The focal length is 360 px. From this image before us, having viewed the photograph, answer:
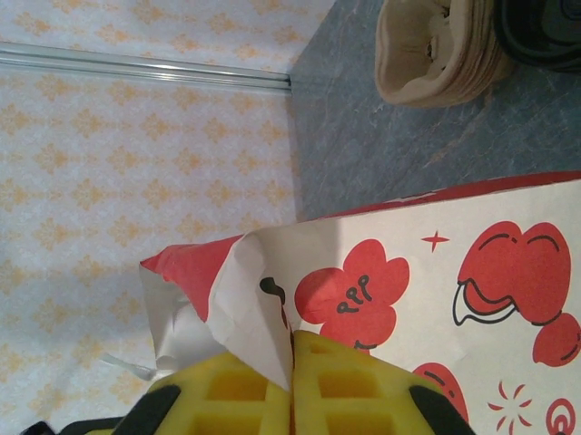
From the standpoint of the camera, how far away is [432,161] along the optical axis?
0.377 metres

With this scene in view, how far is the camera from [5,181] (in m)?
0.624

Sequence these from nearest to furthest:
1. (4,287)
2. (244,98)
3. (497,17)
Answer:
(497,17) < (4,287) < (244,98)

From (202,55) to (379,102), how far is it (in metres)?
0.444

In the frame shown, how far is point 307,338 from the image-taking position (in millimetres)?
84

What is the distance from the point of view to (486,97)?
12.26 inches

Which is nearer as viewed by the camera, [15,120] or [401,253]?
[401,253]

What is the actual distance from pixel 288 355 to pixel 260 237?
31mm

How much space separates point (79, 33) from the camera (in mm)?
634

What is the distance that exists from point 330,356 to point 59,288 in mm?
705

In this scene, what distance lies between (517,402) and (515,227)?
73mm

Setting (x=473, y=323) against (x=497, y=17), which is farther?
(x=497, y=17)

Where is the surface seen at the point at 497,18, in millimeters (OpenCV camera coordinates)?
(129, -124, 222)

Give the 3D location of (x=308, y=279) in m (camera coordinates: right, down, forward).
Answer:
(0.004, 0.019, 0.105)

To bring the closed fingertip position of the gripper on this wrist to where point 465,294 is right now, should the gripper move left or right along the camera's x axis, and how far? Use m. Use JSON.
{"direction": "right", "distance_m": 0.063}

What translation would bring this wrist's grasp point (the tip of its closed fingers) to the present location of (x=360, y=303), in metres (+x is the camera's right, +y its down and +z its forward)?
(0.021, -0.006, 0.021)

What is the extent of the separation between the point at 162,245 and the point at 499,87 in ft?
2.011

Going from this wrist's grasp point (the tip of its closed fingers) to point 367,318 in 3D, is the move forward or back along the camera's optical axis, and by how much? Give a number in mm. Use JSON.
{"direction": "forward", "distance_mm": 23}

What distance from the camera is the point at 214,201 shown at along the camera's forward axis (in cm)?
74.9

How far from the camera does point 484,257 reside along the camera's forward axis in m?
0.131

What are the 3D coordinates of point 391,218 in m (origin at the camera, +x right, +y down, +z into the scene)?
(0.032, 0.001, 0.117)

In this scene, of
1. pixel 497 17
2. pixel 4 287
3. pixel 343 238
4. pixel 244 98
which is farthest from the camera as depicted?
pixel 244 98

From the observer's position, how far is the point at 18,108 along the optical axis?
648 mm

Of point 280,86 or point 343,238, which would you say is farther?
point 280,86

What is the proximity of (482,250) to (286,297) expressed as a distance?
0.079 metres

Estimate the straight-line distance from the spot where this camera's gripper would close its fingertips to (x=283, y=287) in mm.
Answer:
16

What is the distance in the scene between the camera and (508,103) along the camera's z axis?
291 millimetres
